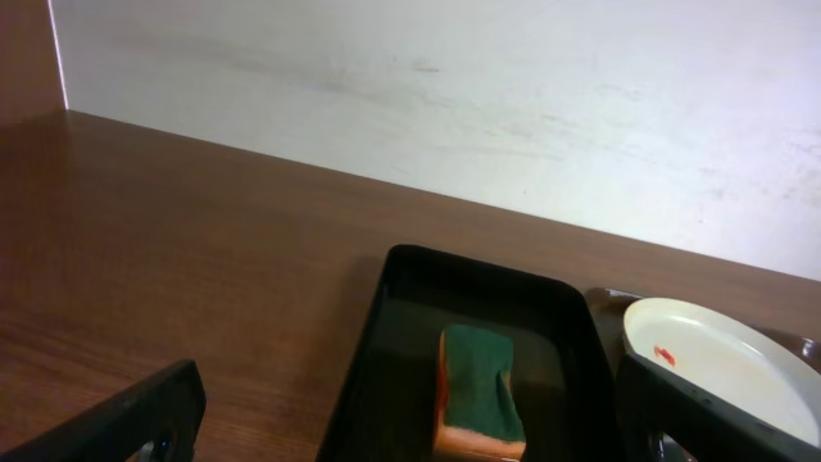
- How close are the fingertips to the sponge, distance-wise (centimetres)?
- 20.4 cm
